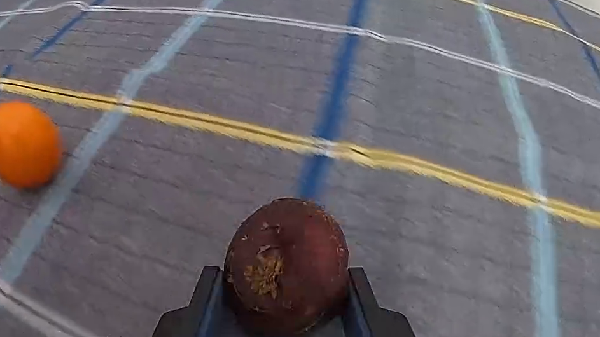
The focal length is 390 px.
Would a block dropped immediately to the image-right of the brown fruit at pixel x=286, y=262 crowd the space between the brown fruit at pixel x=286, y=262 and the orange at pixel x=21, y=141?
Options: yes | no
no
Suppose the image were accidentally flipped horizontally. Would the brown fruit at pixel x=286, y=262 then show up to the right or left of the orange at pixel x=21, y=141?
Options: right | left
left
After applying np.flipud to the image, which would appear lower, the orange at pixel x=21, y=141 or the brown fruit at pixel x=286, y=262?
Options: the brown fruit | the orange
the orange
